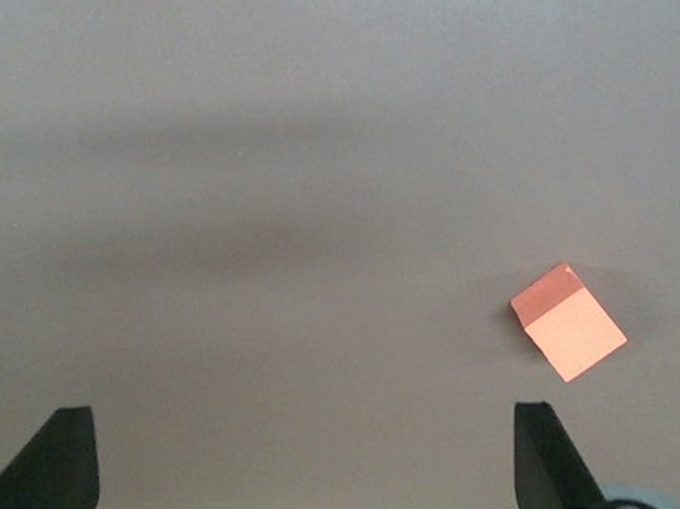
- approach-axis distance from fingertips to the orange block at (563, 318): 386 millimeters
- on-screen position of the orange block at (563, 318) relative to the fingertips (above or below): Above
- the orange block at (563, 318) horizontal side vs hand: Right
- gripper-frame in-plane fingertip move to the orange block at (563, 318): Right by 180 millimeters / down by 114 millimeters
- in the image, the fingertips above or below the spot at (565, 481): Above
